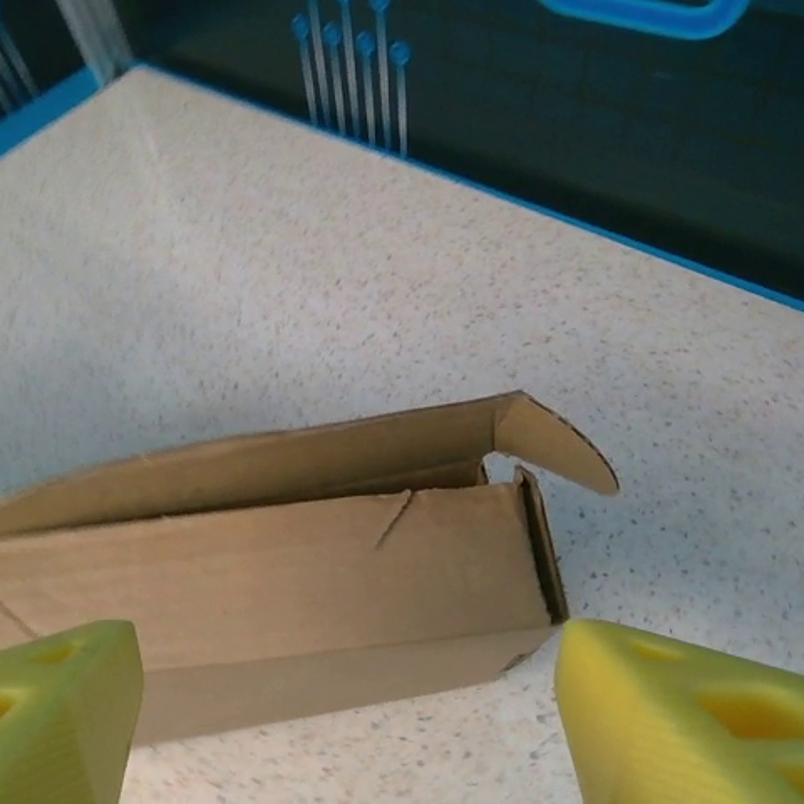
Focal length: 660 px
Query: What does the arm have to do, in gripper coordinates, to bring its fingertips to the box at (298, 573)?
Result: left: 0.014 metres / down: 0.065 metres / forward: 0.094 metres
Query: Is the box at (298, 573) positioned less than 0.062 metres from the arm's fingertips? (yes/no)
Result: no
